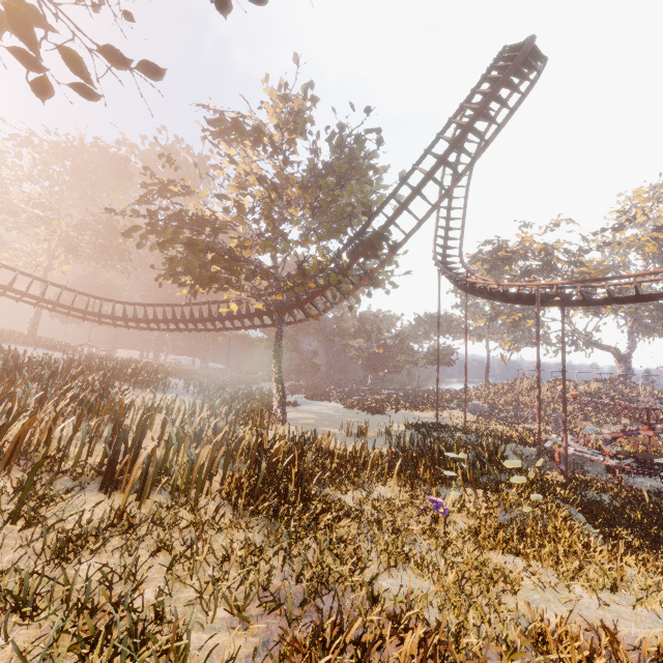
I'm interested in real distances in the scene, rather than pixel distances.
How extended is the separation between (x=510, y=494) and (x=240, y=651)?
30.5 feet

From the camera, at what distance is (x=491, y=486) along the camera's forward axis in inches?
463

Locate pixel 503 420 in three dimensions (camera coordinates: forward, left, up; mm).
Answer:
(37531, -19528, -10028)

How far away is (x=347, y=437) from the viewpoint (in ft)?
66.7

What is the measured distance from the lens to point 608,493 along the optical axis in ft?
48.5

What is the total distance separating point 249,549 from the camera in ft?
15.7

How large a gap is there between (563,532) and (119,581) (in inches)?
360

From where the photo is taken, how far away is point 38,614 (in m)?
2.96

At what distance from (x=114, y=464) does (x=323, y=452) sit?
8027mm

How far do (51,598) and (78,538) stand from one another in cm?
129

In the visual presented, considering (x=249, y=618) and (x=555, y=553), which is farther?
(x=555, y=553)

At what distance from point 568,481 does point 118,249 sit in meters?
46.5

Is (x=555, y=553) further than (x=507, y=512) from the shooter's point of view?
No

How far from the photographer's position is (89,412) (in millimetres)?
10430

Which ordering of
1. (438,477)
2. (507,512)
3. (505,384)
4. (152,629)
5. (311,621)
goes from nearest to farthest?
1. (152,629)
2. (311,621)
3. (507,512)
4. (438,477)
5. (505,384)

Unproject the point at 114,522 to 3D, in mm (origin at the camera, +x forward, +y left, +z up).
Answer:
(5000, 3273, -2883)

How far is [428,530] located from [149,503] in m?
6.55

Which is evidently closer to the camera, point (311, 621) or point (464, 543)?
point (311, 621)

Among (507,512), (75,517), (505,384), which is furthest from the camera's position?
(505,384)

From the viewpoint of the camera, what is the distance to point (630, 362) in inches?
1957

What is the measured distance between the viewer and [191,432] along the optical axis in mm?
8562

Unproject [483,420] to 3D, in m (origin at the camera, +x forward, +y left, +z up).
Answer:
(32.53, -14.89, -8.69)

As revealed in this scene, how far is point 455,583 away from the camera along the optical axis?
540 cm
